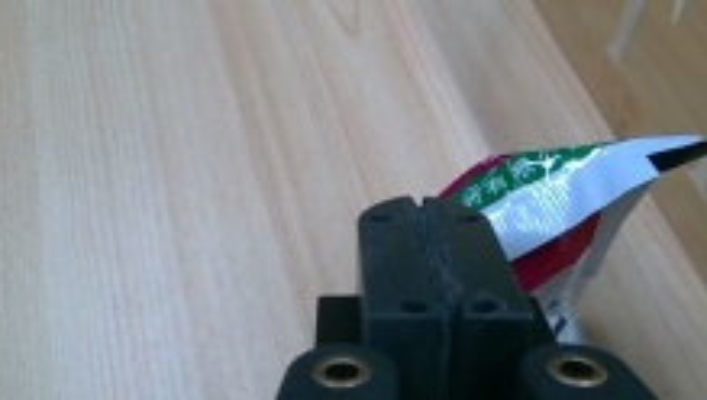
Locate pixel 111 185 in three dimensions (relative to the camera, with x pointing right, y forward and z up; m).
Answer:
(-0.068, 0.199, 0.004)

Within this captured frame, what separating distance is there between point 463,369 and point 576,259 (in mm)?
45

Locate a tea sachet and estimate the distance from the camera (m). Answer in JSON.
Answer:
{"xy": [556, 204], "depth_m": 0.110}

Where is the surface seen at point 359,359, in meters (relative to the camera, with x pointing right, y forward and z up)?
(0.001, 0.073, -0.017)

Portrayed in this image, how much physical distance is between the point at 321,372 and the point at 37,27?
8.19 inches

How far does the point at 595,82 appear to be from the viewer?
0.20 meters

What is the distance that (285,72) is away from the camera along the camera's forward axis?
220mm

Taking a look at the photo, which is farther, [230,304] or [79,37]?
[79,37]

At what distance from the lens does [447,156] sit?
0.20 meters

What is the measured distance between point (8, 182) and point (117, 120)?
35 millimetres

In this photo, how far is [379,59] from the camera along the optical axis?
0.22 meters

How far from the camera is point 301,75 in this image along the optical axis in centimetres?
21.8

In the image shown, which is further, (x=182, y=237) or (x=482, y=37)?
(x=482, y=37)

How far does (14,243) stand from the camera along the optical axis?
0.19 meters

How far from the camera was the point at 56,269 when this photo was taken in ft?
0.61

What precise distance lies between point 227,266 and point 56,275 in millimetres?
45

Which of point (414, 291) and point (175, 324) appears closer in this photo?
point (414, 291)

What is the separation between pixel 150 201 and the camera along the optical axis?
19.5 cm
